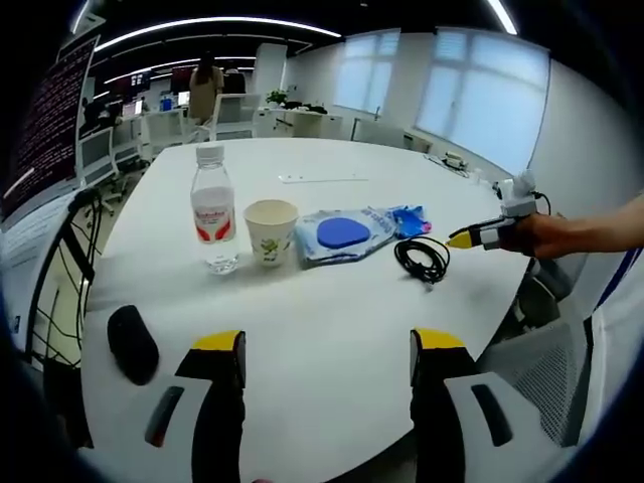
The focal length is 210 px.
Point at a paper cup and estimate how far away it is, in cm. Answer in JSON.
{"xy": [276, 230], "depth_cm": 26.3}
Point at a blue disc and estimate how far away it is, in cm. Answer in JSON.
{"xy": [336, 231], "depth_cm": 38.8}
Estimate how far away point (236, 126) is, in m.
1.686
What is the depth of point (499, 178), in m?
1.762
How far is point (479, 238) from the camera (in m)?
0.291
